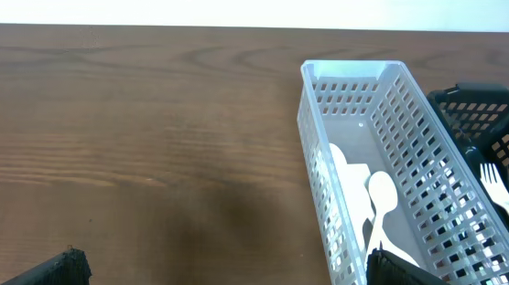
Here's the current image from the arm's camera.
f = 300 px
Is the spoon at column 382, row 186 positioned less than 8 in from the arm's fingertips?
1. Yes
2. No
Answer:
2. No
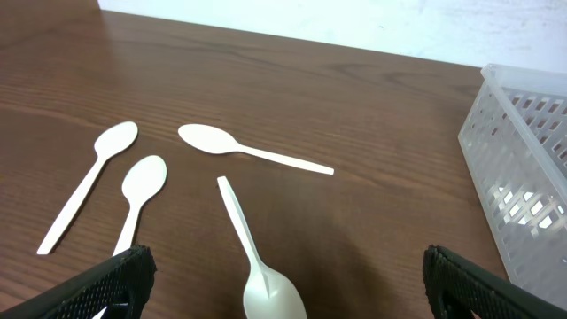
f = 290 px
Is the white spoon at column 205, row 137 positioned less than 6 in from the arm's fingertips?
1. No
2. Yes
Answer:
1. No
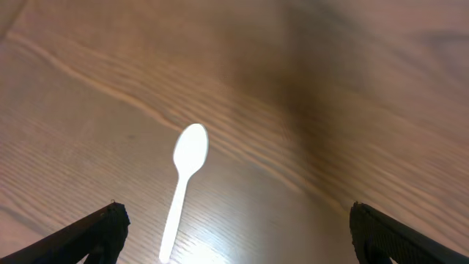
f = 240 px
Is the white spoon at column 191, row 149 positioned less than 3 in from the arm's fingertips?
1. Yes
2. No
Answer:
2. No
